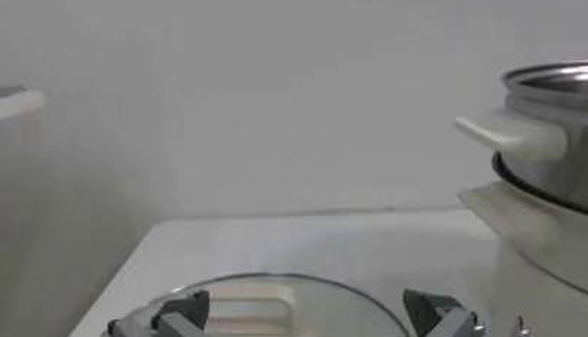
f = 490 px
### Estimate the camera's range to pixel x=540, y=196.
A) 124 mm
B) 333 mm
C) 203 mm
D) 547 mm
B) 333 mm

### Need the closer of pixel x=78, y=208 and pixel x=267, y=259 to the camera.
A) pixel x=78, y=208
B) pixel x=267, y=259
B) pixel x=267, y=259

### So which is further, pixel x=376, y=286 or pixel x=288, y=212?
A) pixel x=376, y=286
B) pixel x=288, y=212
B) pixel x=288, y=212

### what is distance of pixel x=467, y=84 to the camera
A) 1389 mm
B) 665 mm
B) 665 mm

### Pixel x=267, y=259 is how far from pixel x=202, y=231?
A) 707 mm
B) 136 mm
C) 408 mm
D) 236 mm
B) 136 mm

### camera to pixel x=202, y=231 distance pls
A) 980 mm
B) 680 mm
B) 680 mm

